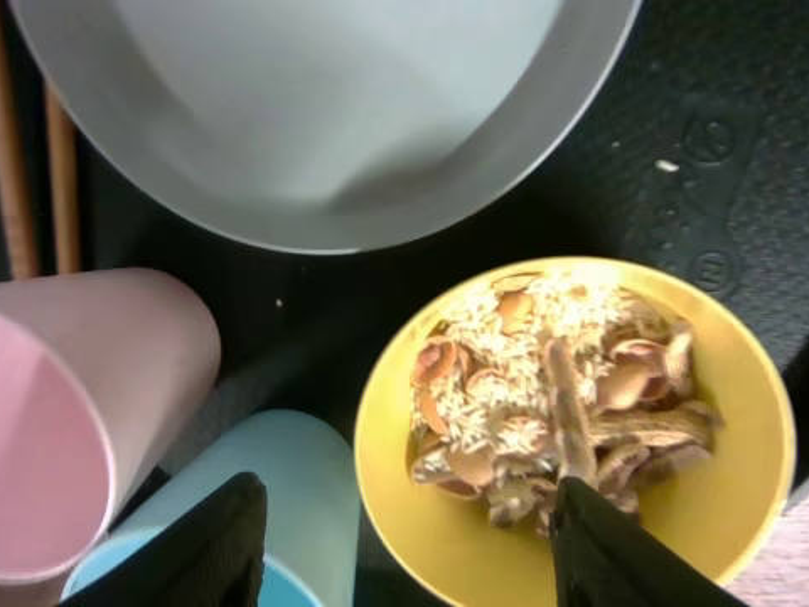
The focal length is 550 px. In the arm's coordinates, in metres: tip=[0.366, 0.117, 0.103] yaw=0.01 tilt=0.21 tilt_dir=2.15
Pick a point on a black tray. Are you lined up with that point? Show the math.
Black tray: at (782, 98)
Where the gripper would land: (437, 338)
Error right in the picture ≈ 0.103 m
Error up in the picture ≈ 0.077 m
Picture right, in the arm's axes = (cos(yaw), sin(yaw)) = (cos(0.01), sin(0.01)) = (1.000, 0.010)
Picture up, in the arm's axes = (-sin(yaw), cos(yaw)) = (-0.010, 1.000)
Move = error right * picture right + error up * picture up = 0.103 * (1.000, 0.010) + 0.077 * (-0.010, 1.000) = (0.102, 0.078) m
Goal = tip + move = (0.366, 0.117) + (0.102, 0.078) = (0.468, 0.195) m
Distance to move = sqrt(0.102^2 + 0.078^2) = 0.128 m
Lined up (within 0.02 m)? 0.128 >= 0.02, so no
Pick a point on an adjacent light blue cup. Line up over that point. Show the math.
Adjacent light blue cup: at (280, 445)
Where the gripper would land: (437, 338)
Error right in the picture ≈ -0.050 m
Error up in the picture ≈ -0.034 m
Picture right, in the arm's axes = (cos(yaw), sin(yaw)) = (cos(0.01), sin(0.01)) = (1.000, 0.010)
Picture up, in the arm's axes = (-sin(yaw), cos(yaw)) = (-0.010, 1.000)
Move = error right * picture right + error up * picture up = -0.050 * (1.000, 0.010) + (-0.034) * (-0.010, 1.000) = (-0.050, -0.035) m
Goal = tip + move = (0.366, 0.117) + (-0.050, -0.035) = (0.316, 0.082) m
Distance to move = sqrt((-0.050)^2 + (-0.035)^2) = 0.061 m
Lined up already (within 0.02 m)? 0.061 >= 0.02, so no
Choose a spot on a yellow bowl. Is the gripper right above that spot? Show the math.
Yellow bowl: at (710, 511)
Where the gripper would land: (437, 338)
Error right in the picture ≈ 0.088 m
Error up in the picture ≈ -0.048 m
Picture right, in the arm's axes = (cos(yaw), sin(yaw)) = (cos(0.01), sin(0.01)) = (1.000, 0.010)
Picture up, in the arm's axes = (-sin(yaw), cos(yaw)) = (-0.010, 1.000)
Move = error right * picture right + error up * picture up = 0.088 * (1.000, 0.010) + (-0.048) * (-0.010, 1.000) = (0.088, -0.047) m
Goal = tip + move = (0.366, 0.117) + (0.088, -0.047) = (0.454, 0.070) m
Distance to move = sqrt(0.088^2 + (-0.047)^2) = 0.100 m
Lined up (within 0.02 m)? 0.100 >= 0.02, so no
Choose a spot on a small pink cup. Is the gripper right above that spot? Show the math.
Small pink cup: at (96, 363)
Where the gripper would land: (437, 338)
Error right in the picture ≈ -0.078 m
Error up in the picture ≈ 0.011 m, after correcting for the viewing angle (in raw pixels, the point is below the landing spot)
Picture right, in the arm's axes = (cos(yaw), sin(yaw)) = (cos(0.01), sin(0.01)) = (1.000, 0.010)
Picture up, in the arm's axes = (-sin(yaw), cos(yaw)) = (-0.010, 1.000)
Move = error right * picture right + error up * picture up = -0.078 * (1.000, 0.010) + 0.011 * (-0.010, 1.000) = (-0.078, 0.010) m
Goal = tip + move = (0.366, 0.117) + (-0.078, 0.010) = (0.288, 0.127) m
Distance to move = sqrt((-0.078)^2 + 0.010^2) = 0.079 m
Lined up (within 0.02 m)? 0.079 >= 0.02, so no
